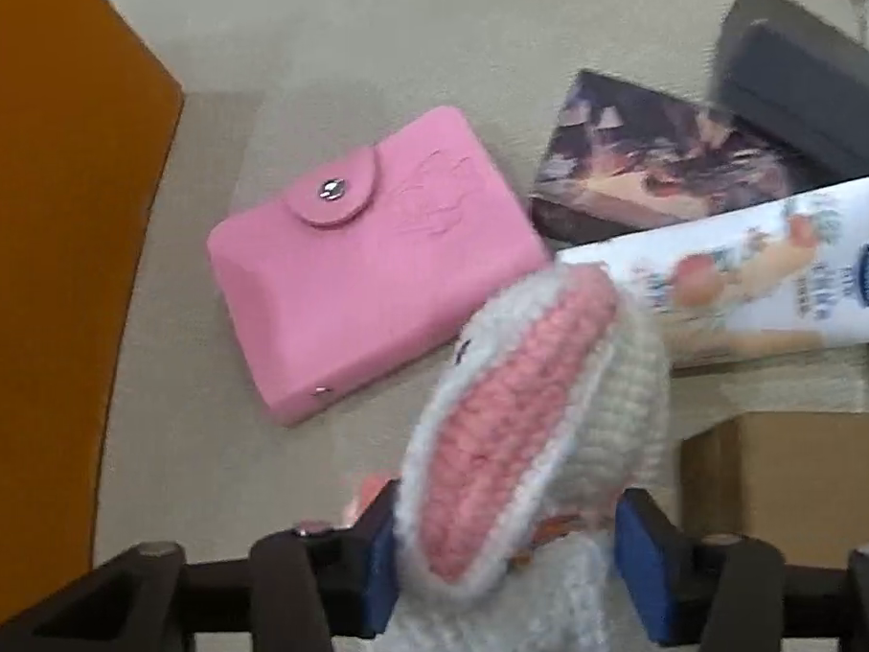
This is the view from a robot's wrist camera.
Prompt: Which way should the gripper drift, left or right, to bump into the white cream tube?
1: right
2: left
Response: 1: right

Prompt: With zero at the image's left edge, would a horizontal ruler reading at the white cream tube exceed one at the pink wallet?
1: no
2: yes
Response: 2: yes

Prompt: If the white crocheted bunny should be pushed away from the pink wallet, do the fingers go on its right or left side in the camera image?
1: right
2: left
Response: 2: left

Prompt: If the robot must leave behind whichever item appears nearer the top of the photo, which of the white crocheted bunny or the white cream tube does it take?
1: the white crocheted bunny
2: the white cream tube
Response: 1: the white crocheted bunny

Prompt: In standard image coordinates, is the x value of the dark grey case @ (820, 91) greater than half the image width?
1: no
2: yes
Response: 2: yes

